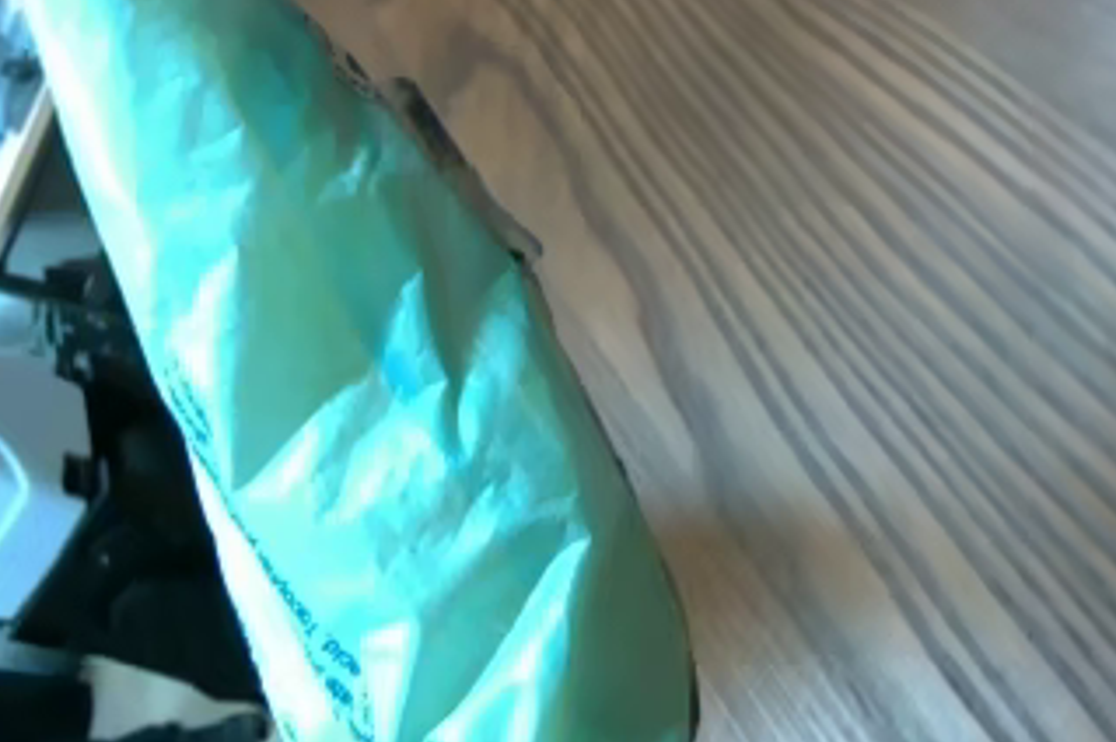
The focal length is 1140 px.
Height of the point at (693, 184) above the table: 0.0 inches
